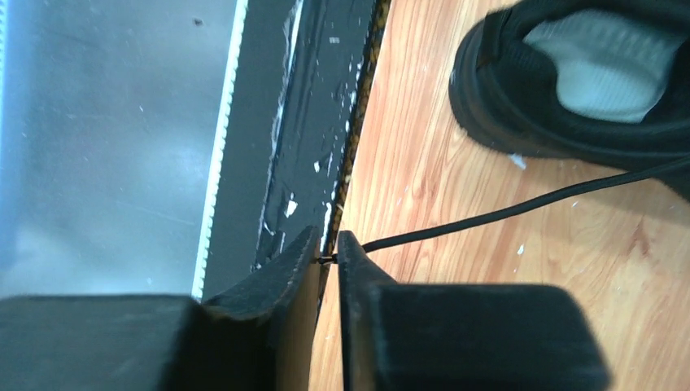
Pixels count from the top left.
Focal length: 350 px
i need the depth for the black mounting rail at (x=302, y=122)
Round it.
Looks like 12 inches.
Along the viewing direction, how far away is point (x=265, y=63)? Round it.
It's about 12 inches away.
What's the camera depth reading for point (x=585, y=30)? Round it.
It's 7 inches away.
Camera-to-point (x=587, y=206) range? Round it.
9 inches.
